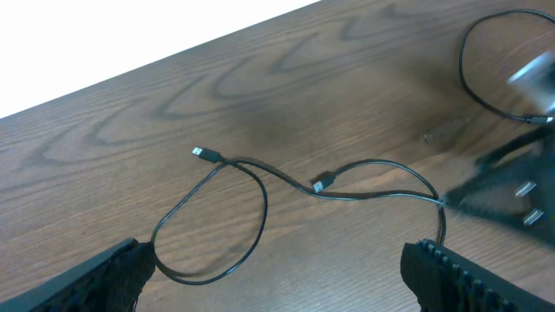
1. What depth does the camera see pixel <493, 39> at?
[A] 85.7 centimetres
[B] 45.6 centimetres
B
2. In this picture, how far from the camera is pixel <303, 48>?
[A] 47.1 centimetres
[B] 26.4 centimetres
A
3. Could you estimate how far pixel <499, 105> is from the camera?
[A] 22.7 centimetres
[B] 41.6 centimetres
B
